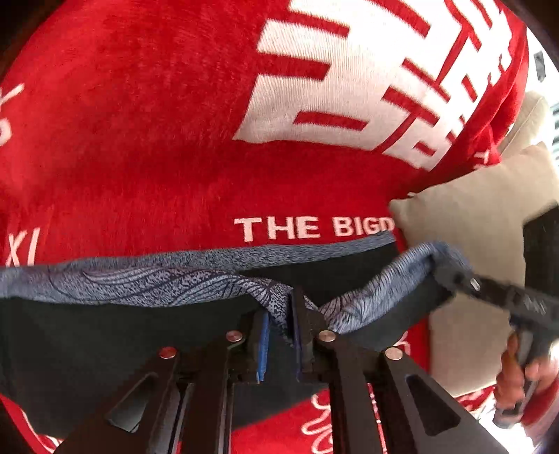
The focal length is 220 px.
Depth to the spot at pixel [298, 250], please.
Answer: 8.3 in
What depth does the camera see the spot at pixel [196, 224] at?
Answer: 7.4 in
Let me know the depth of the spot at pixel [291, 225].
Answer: 8.8 in
